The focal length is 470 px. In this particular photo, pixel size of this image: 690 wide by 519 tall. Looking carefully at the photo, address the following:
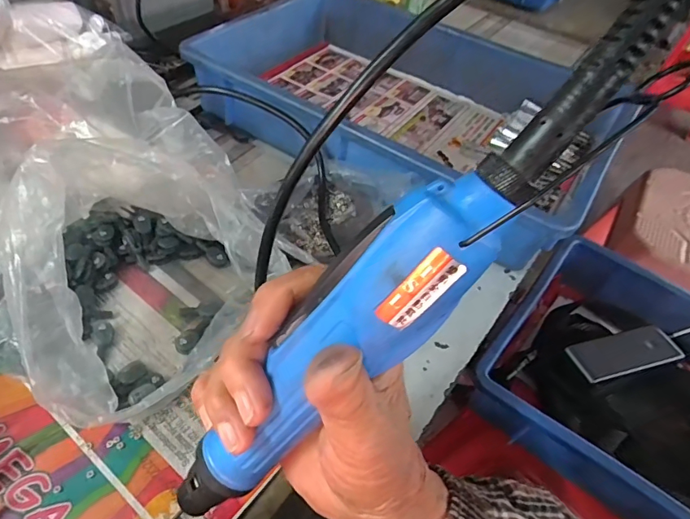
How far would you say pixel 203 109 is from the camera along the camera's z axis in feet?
1.827

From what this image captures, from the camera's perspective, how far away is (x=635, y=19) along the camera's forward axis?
0.433 feet

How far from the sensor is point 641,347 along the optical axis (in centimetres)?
55.4

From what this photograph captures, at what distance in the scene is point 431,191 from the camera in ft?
0.494

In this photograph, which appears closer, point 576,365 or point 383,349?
point 383,349

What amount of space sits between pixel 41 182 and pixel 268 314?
20.7 centimetres

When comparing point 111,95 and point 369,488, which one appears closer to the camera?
point 369,488

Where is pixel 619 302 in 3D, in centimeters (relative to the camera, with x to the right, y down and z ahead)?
(35.1, 5.8, 64.3)

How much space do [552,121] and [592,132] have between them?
1.796 ft

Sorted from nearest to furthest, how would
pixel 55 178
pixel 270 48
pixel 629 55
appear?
pixel 629 55 < pixel 55 178 < pixel 270 48

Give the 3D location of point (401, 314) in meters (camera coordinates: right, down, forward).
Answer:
(0.018, 0.018, 0.154)

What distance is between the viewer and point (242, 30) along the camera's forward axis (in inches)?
22.48

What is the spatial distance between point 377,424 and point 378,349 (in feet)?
0.092

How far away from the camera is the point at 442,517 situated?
0.210m

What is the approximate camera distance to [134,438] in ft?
0.959

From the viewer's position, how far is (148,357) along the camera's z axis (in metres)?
0.334

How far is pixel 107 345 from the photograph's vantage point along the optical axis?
33.3 cm

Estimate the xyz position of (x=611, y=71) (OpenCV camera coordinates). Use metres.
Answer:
(0.069, -0.049, 0.134)

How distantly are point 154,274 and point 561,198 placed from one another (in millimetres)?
421

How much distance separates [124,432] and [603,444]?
1.573 feet

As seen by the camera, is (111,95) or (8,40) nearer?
(111,95)

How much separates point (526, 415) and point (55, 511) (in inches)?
15.79

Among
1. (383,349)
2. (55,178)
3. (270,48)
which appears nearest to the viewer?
(383,349)
